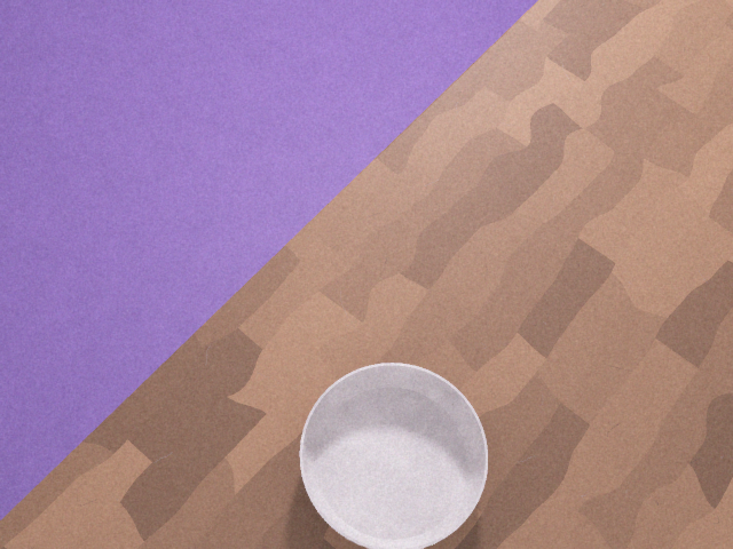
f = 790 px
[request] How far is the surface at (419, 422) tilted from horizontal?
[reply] approximately 0°
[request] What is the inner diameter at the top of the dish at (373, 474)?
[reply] approximately 13.3cm
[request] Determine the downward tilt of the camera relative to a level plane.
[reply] approximately 65°
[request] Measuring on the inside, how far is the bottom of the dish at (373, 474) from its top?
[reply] approximately 2.7cm
